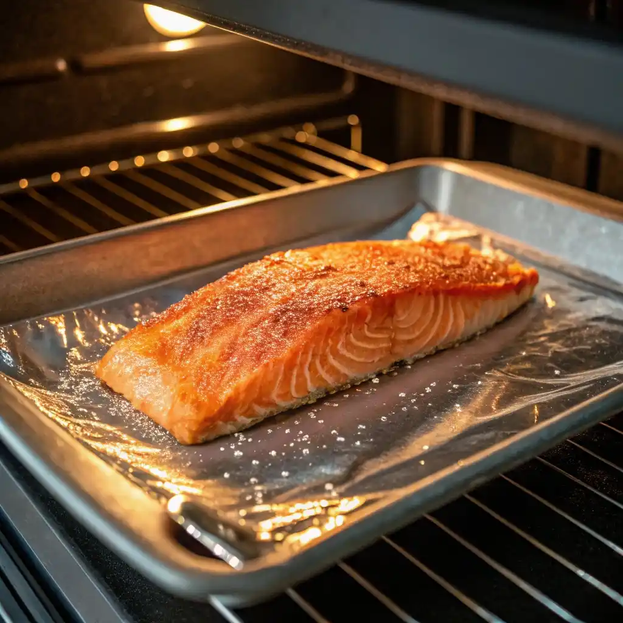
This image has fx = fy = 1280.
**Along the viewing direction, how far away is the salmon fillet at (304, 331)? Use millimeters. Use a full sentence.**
The camera is separated from the salmon fillet at (304, 331) by 681 millimeters.

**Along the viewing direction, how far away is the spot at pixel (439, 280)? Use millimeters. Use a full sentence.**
The camera is separated from the spot at pixel (439, 280) by 735 millimeters.

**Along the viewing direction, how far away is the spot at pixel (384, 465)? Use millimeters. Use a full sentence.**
The camera is separated from the spot at pixel (384, 465) by 625 millimeters.

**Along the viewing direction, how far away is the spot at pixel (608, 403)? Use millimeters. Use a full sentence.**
The camera is separated from the spot at pixel (608, 403) by 626 millimeters.

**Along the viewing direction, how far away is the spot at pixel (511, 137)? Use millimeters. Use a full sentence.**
The camera is separated from the spot at pixel (511, 137) by 934 millimeters.

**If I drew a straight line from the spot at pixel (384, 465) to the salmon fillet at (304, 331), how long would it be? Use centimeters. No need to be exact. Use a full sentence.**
distance from the spot at pixel (384, 465) to the salmon fillet at (304, 331) is roughly 9 centimeters

